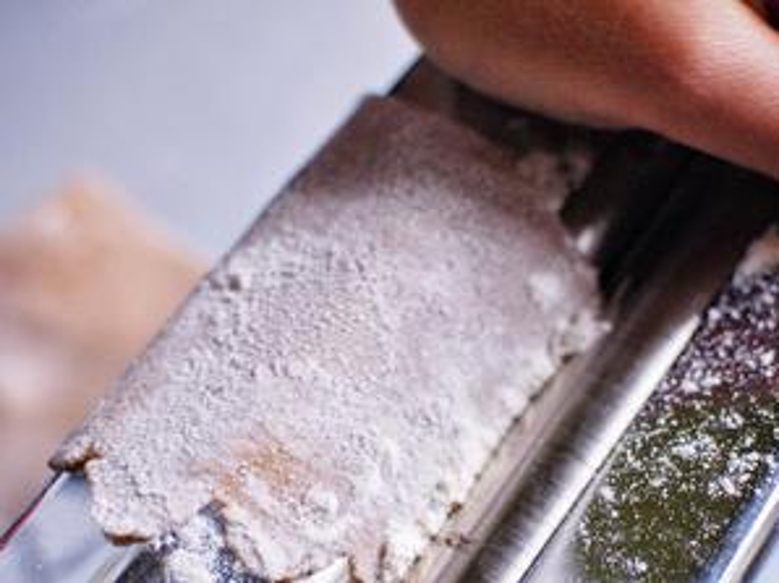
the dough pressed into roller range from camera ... 0.34 m
